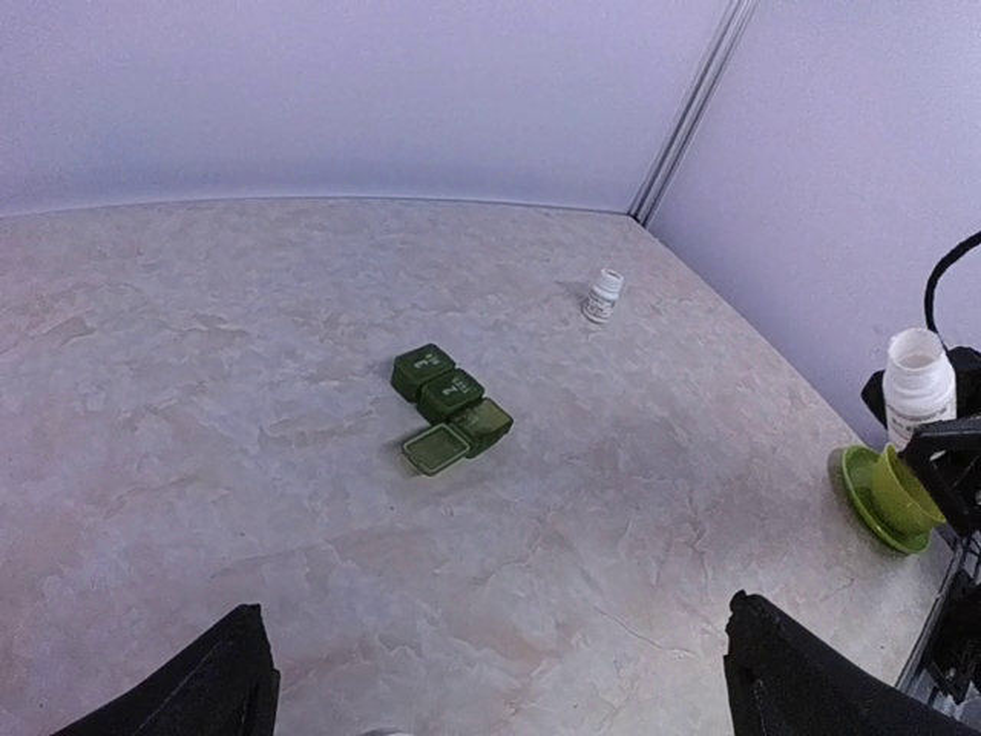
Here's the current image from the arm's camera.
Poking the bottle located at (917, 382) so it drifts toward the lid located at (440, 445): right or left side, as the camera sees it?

Right

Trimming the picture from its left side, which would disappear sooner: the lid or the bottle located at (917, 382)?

The lid

